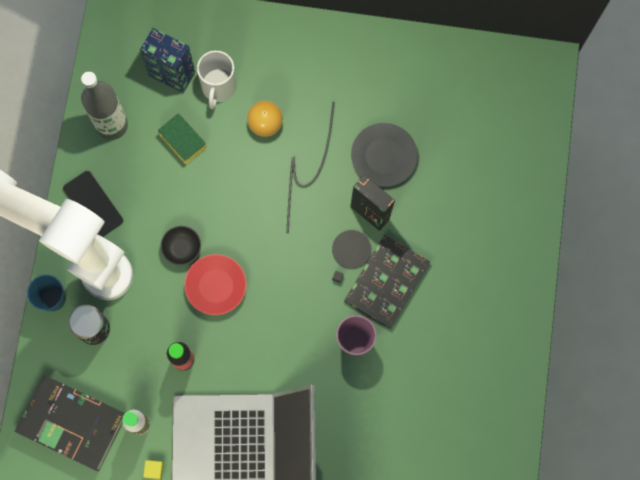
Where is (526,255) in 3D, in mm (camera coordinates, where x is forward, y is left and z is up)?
(2675, -478, -36)

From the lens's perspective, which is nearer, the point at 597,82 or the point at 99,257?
the point at 99,257

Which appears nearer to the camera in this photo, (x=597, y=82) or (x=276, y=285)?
(x=276, y=285)

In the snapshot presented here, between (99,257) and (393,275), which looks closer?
(99,257)

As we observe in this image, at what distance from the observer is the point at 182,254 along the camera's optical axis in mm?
2662

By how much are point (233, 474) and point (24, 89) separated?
1457mm

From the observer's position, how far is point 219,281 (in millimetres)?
2648

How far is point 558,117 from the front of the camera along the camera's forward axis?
2.75 metres

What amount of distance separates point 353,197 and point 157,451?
0.71 meters

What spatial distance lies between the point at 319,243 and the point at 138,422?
23.00 inches

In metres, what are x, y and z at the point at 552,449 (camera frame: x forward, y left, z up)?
(3.181, -0.640, -0.577)

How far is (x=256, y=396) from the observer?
8.471 feet

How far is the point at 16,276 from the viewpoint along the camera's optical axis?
10.742 feet

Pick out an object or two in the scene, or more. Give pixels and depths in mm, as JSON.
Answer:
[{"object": "bowl", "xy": [180, 245], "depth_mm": 2667}, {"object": "book", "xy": [387, 281], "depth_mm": 2642}]

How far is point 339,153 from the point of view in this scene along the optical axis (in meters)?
2.73

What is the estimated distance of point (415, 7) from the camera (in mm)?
2727

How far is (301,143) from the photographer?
273.0 cm

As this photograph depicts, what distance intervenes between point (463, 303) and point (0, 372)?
1360mm
